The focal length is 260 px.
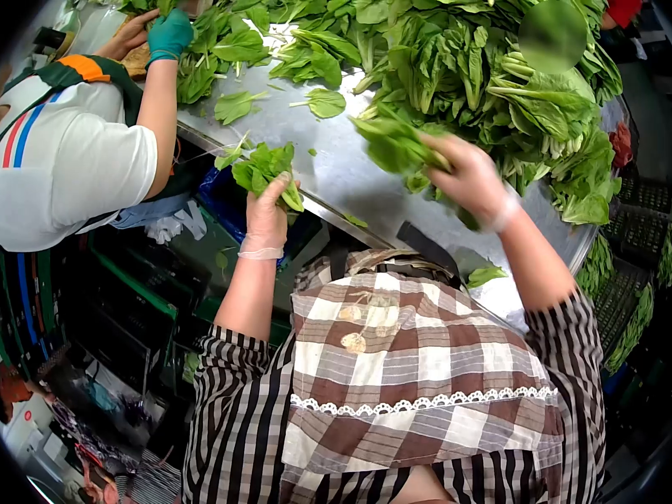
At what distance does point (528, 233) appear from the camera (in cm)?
25.5

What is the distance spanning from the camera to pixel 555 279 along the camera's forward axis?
0.771 feet

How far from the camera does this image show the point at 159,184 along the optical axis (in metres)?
0.306

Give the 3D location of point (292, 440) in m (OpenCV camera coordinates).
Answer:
(-0.033, 0.135, 0.147)

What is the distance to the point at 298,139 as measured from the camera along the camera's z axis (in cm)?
45.1

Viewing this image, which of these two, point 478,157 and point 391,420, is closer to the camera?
point 391,420

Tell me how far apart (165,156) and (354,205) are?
347 millimetres

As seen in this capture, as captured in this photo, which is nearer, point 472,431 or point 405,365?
point 472,431

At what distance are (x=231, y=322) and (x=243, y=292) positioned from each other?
46 mm

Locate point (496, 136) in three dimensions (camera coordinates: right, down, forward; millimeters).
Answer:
(262, -193, 332)

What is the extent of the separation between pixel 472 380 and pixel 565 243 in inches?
25.86

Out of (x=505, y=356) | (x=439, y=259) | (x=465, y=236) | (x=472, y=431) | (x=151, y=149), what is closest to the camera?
(x=472, y=431)

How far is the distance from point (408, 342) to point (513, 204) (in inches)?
8.65

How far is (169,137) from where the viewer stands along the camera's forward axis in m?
0.296

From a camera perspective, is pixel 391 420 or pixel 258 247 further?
pixel 258 247

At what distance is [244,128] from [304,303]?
366 millimetres

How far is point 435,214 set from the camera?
0.516m

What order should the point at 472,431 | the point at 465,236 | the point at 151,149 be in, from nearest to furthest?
the point at 472,431
the point at 151,149
the point at 465,236

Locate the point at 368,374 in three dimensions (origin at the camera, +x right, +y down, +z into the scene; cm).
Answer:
(2.5, 9.6, 18.5)

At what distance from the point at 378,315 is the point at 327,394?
9.4 centimetres

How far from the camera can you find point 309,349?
0.207 meters

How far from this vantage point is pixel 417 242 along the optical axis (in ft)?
1.187

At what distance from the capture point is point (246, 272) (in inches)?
14.14
